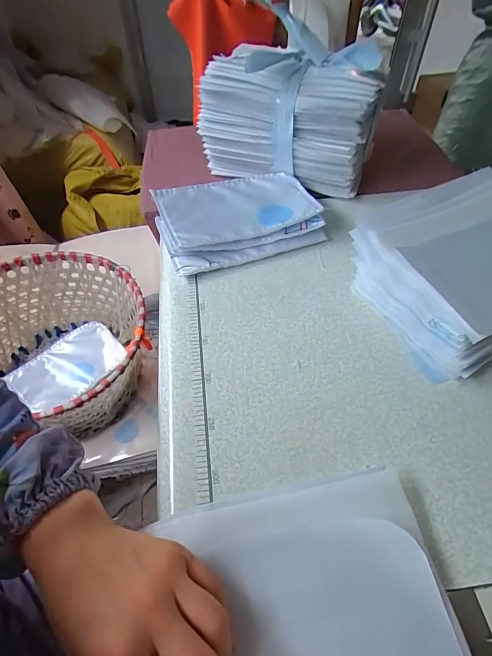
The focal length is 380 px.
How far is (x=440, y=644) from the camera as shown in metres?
0.255

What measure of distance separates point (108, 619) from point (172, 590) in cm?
3.9

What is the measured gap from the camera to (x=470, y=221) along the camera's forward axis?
1.446 ft

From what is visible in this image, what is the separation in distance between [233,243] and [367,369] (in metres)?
0.233

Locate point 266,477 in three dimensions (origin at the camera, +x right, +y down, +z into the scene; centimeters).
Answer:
(1.8, 13.0, 33.3)

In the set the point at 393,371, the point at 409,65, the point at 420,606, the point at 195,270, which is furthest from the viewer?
the point at 409,65

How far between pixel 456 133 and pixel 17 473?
2076 mm

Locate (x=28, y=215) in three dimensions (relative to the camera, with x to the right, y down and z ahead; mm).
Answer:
(-791, -410, 1389)

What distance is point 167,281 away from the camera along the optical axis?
0.487 meters

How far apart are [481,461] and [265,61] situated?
510mm

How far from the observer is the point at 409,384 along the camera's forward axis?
0.387 metres

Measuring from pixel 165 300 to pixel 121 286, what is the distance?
45.2 cm

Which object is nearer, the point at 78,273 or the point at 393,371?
the point at 393,371

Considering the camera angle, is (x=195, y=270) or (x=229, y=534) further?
(x=195, y=270)

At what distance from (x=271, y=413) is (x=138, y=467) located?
598 millimetres

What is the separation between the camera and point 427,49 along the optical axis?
214.7 centimetres

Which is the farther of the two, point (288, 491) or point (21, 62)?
point (21, 62)

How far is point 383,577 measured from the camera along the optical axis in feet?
0.905

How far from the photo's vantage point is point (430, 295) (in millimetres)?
376

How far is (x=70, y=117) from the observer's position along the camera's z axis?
61.09 inches

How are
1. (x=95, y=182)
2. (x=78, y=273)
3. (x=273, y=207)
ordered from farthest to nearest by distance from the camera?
(x=95, y=182), (x=78, y=273), (x=273, y=207)

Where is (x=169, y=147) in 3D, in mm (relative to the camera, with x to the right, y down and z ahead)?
(-154, -364, 770)

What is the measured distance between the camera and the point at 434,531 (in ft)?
1.000
